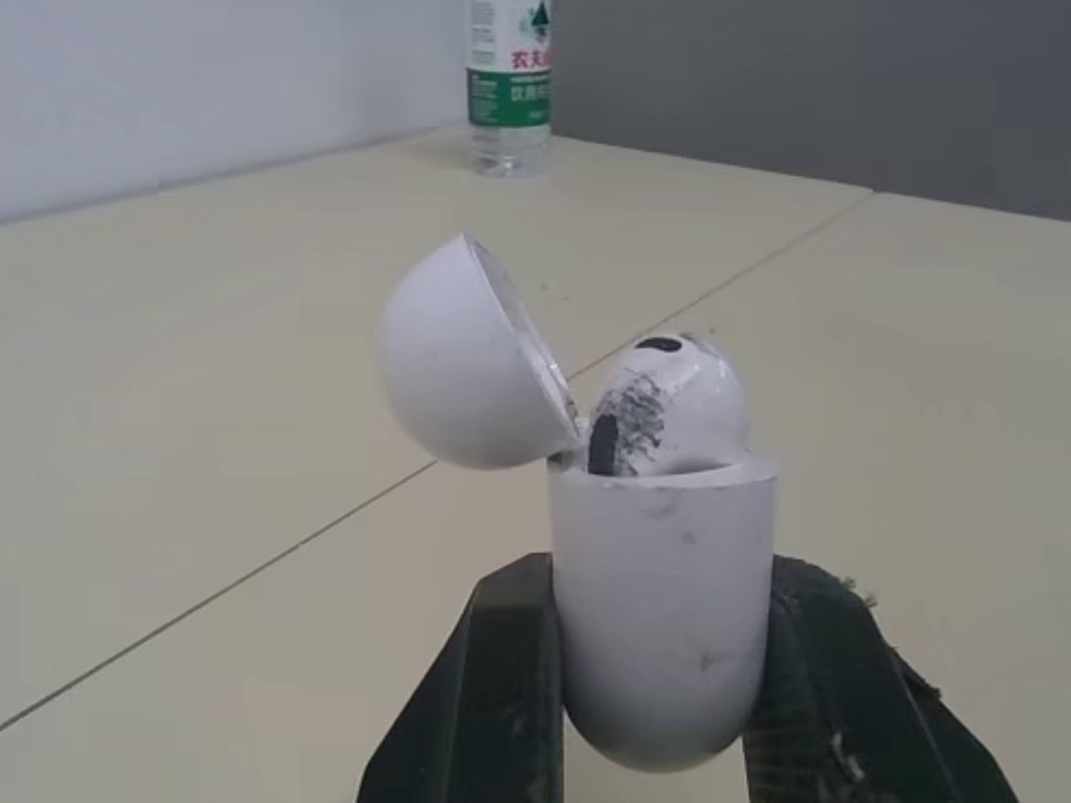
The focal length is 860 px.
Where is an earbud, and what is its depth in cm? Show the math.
Pixel: (671, 405)
Edges: (597, 405), (745, 405)
Size in the image = 745 - 597 = 148 px
Actual size ≈ 1.3 cm
Distance from the camera = focal length × actual size / size in the image = 860 × 1.3 / 148 = 7.6 cm
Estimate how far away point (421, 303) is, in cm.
7.3
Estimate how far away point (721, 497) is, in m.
0.070
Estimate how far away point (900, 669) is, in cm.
6.9
